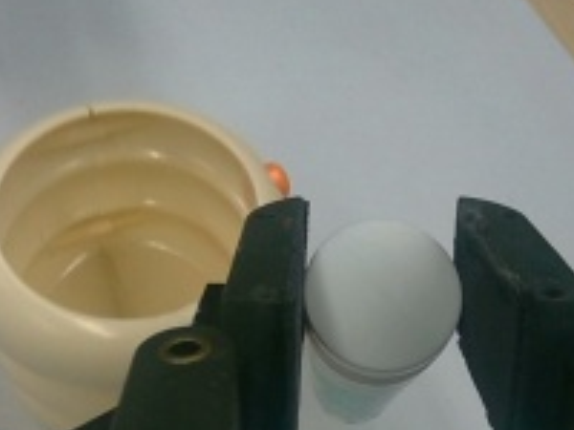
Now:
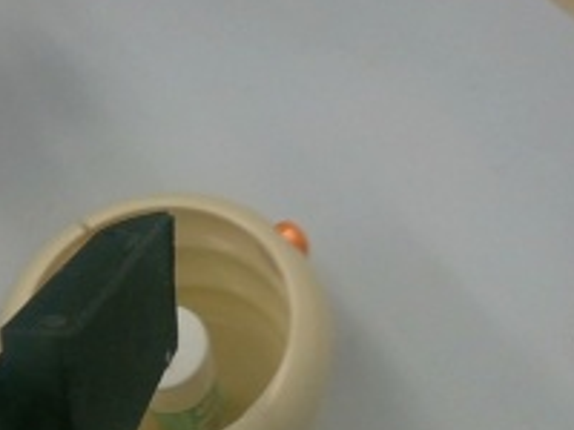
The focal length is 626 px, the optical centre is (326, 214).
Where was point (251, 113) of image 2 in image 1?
[275, 87]
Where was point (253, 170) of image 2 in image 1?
[261, 138]
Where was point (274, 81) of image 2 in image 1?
[305, 67]
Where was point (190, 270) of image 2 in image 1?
[174, 194]
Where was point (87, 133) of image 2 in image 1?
[118, 60]
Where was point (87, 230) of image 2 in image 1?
[91, 114]
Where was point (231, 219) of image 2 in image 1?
[225, 145]
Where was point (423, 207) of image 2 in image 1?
[410, 217]
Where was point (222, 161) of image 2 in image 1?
[234, 122]
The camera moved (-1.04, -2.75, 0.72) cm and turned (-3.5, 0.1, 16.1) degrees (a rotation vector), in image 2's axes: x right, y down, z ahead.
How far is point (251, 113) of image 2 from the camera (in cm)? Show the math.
Match in image 1: (275, 87)
Lens distortion: small
Corrected for the turn = (275, 87) rotated by (3.5, -0.1, -16.1) degrees = (234, 67)
Disparity in y = 67 - 113 = -46 px
Pixels from centre = 67 - 214 = -147 px
Depth = (focal length * move down - pixels from centre * move ahead) / disparity = (626 * (-2.75) - (-147) * 0.72) / (-46) = (-1721.5 - (-105.84)) / (-46) = -1615.66 / (-46) = 35.1 cm
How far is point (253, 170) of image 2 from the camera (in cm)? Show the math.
Match in image 1: (261, 138)
Lens distortion: small
Corrected for the turn = (261, 138) rotated by (3.5, -0.1, -16.1) degrees = (235, 121)
Disparity in y = 121 - 170 = -49 px
Pixels from centre = 121 - 214 = -93 px
Depth = (focal length * move down - pixels from centre * move ahead) / disparity = (626 * (-2.75) - (-93) * 0.72) / (-49) = (-1721.5 - (-66.96)) / (-49) = -1654.54 / (-49) = 33.8 cm
